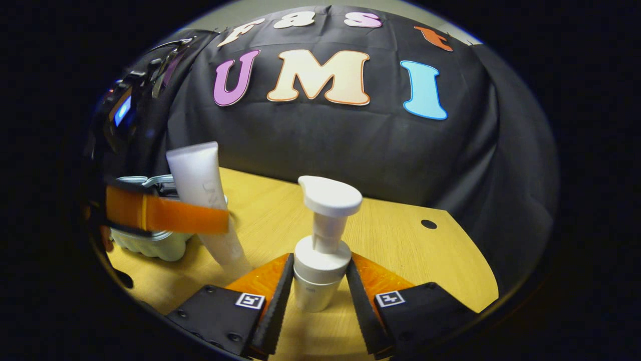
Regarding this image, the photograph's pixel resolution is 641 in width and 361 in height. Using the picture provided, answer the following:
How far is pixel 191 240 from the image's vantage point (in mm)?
228

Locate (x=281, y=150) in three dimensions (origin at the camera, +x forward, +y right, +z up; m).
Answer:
(0.577, -0.148, 0.148)

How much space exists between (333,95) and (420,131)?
1.070 feet

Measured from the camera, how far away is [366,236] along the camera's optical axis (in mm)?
330

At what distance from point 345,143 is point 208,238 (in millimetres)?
488

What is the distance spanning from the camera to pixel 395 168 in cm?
50.6

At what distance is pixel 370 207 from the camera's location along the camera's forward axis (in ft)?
1.589

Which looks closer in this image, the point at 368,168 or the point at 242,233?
the point at 242,233

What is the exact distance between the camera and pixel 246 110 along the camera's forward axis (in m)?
0.545

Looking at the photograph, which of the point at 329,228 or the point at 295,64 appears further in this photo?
the point at 295,64

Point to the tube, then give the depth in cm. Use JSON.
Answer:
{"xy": [198, 181], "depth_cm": 11.4}

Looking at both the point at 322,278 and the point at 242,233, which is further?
the point at 242,233

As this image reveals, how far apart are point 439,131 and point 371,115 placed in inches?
10.19

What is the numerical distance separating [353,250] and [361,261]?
18.0 centimetres

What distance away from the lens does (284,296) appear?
84 mm

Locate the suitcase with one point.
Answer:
(149,243)

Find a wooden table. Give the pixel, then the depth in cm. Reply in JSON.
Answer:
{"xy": [400, 250], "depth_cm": 28.1}

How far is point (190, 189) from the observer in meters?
0.110

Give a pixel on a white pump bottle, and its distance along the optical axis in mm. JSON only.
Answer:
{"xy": [323, 250], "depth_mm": 109}

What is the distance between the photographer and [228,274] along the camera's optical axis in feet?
0.575

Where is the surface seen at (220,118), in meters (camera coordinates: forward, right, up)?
(0.575, -0.466, 0.347)
